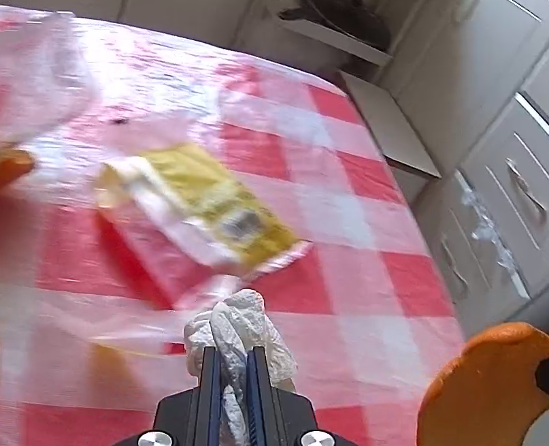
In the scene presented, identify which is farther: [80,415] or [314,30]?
[314,30]

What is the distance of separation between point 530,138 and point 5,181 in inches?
32.19

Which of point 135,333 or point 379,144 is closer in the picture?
point 135,333

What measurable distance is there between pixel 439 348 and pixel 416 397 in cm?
4.9

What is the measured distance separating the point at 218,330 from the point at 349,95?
3.115ft

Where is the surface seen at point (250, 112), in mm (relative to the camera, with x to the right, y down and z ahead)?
(-19, -97, 357)

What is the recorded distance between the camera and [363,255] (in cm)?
29.0

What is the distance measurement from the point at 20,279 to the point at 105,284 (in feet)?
0.140

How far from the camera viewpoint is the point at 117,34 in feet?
1.193

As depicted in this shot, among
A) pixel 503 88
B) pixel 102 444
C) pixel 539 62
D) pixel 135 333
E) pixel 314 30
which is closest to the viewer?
pixel 102 444

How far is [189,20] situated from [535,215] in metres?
1.059

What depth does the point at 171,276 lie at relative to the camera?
0.206 meters

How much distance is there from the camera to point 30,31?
0.535 ft

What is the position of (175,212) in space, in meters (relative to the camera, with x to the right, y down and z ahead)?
(-0.055, -0.006, 0.230)

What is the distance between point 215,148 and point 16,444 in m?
0.234

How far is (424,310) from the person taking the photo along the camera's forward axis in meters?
0.276

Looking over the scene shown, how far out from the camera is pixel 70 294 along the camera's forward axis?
0.581ft

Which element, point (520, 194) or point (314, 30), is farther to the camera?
point (314, 30)

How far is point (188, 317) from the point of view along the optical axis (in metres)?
0.197

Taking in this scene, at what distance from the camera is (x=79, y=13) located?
1.058 meters

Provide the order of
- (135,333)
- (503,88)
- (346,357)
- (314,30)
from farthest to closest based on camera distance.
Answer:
(314,30)
(503,88)
(346,357)
(135,333)

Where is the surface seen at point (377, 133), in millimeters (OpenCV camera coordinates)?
(226, -194, 881)

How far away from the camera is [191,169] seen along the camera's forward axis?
0.855 ft
